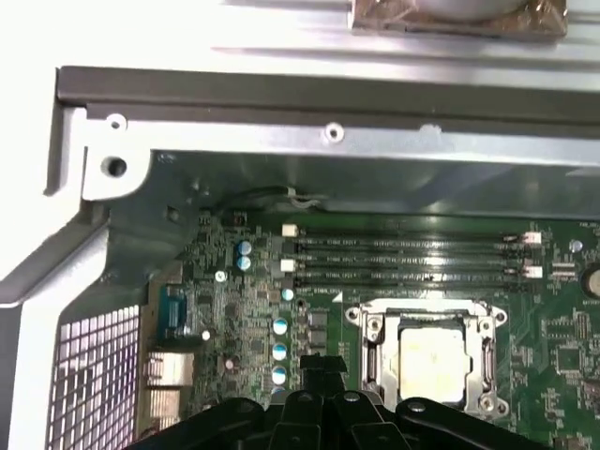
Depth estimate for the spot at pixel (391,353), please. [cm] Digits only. 22.5
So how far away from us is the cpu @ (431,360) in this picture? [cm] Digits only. 22.5
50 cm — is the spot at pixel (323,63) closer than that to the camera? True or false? True
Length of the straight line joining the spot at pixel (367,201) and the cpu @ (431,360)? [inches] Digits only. 4.1
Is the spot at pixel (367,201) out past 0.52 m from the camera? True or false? False
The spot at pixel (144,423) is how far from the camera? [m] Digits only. 0.196
